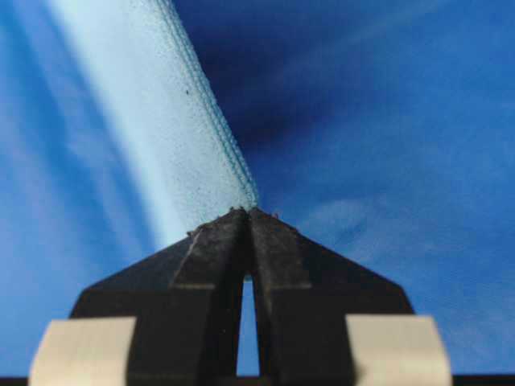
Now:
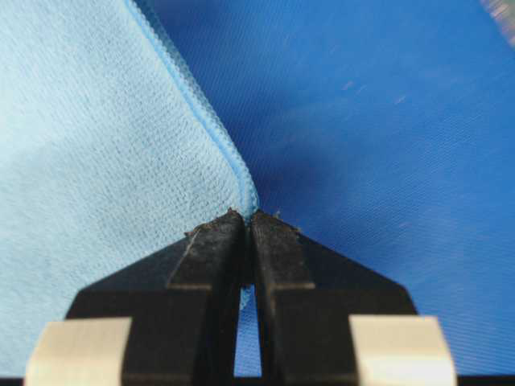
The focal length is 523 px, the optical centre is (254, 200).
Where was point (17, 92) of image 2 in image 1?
out of view
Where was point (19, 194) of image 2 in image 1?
out of view
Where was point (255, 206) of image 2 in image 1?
moved
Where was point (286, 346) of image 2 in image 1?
on the gripper
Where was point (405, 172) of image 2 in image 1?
out of view
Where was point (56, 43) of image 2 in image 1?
out of view
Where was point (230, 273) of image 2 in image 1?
on the gripper
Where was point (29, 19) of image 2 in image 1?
out of view
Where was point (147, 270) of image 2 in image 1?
on the gripper
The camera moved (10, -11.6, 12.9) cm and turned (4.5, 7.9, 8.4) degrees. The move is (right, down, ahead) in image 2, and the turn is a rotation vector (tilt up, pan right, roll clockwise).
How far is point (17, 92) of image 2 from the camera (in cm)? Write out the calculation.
Same point in image 1: out of view, so can't triangulate
Depth: about 17.7 cm
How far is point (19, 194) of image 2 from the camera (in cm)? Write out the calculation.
Same point in image 1: out of view, so can't triangulate
Depth: about 17.4 cm
